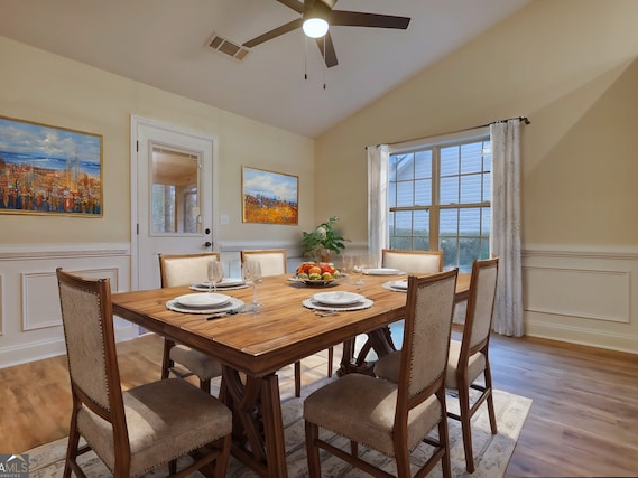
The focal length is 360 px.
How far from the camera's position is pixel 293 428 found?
195cm

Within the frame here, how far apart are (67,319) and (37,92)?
254 centimetres

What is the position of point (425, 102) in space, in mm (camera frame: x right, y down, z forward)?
(1242, -1596, 4205)

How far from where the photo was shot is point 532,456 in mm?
1712

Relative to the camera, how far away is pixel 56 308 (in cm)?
299

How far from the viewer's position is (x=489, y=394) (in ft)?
6.07

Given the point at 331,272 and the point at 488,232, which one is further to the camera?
the point at 488,232

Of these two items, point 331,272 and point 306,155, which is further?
point 306,155

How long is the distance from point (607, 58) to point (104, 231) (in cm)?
468

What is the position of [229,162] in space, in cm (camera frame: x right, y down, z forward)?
(-105, -89, 419)

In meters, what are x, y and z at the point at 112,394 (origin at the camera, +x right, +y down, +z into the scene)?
(-0.63, 0.47, 1.09)

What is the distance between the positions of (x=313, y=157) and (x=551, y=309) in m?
3.48

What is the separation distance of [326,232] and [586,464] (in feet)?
14.4

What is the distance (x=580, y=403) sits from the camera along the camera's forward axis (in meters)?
2.22

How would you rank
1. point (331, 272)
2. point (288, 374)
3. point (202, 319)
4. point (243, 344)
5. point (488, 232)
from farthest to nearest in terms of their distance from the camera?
point (488, 232)
point (288, 374)
point (331, 272)
point (202, 319)
point (243, 344)

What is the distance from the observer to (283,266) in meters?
2.87

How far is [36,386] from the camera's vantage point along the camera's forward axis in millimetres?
2424

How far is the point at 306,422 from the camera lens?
1.40m

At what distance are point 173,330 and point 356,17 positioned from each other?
226cm

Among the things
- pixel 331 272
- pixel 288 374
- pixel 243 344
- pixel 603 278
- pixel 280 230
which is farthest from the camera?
pixel 280 230

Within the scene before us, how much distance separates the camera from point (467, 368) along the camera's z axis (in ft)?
5.34

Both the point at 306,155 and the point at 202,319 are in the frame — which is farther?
the point at 306,155

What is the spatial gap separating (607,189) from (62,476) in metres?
4.24
